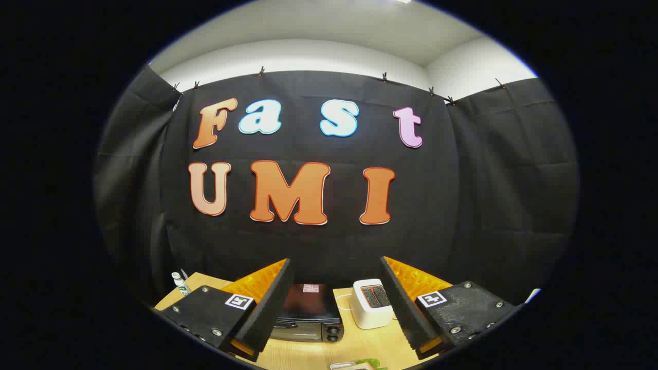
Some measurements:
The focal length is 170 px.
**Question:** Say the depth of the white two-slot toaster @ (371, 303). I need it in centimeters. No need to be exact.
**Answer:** 39 centimeters

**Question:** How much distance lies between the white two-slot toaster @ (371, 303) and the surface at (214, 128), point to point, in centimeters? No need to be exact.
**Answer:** 110 centimeters

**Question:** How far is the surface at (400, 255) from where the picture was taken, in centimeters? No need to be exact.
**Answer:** 76 centimeters

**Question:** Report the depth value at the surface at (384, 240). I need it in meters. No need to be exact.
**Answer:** 0.75 meters

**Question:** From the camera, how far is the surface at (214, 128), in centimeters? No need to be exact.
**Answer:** 66 centimeters

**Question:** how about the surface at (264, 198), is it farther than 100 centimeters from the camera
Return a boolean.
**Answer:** False

